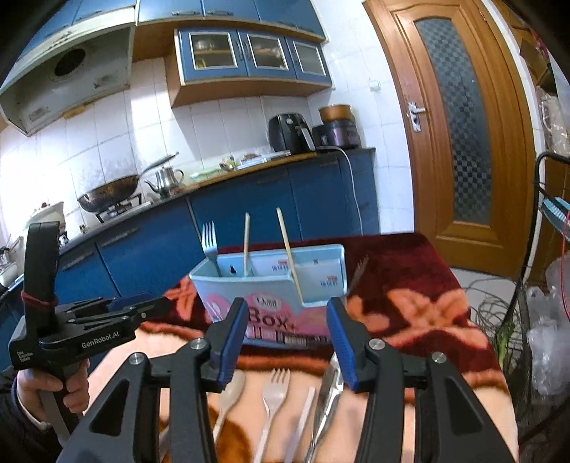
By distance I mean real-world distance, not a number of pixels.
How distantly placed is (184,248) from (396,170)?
1.35 metres

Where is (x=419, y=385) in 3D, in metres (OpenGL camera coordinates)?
(0.052, -0.054, -0.060)

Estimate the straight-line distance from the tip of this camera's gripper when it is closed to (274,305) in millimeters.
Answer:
107

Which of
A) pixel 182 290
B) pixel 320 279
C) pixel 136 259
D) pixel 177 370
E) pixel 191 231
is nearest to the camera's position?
pixel 177 370

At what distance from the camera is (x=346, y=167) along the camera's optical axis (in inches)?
47.37

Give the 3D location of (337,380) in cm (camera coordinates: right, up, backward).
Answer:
(5.4, -13.8, -19.1)

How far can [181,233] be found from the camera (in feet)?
2.39

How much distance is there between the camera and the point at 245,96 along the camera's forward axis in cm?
122.2

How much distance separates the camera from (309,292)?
284 millimetres

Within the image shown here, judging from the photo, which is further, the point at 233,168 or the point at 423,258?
the point at 233,168

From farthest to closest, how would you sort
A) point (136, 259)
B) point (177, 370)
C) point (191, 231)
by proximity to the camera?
point (191, 231)
point (136, 259)
point (177, 370)

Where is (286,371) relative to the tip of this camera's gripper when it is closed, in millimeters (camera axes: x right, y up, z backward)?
(0, -105, -92)

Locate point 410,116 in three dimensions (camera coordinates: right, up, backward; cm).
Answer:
(72.3, 75.8, -94.7)

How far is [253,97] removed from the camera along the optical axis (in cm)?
126.1

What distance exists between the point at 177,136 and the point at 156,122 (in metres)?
0.17

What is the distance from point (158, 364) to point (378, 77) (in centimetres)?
163.9

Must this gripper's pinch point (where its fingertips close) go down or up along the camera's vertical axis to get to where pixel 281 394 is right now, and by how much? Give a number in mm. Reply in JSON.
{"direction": "down", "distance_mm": 117}

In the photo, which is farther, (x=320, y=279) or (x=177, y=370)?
(x=320, y=279)

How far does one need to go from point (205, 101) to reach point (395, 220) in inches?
60.38

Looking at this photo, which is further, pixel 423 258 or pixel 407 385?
pixel 423 258

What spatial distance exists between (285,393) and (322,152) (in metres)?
1.29

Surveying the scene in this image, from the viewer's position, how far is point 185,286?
46.1 centimetres

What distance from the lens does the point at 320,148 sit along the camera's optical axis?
1243 millimetres

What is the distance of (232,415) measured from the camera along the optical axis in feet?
0.57

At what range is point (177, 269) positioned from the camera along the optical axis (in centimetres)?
74.4

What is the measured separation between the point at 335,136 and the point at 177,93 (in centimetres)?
98.3

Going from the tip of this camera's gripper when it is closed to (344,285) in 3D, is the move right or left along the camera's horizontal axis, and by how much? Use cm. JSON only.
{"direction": "right", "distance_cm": 6.5}
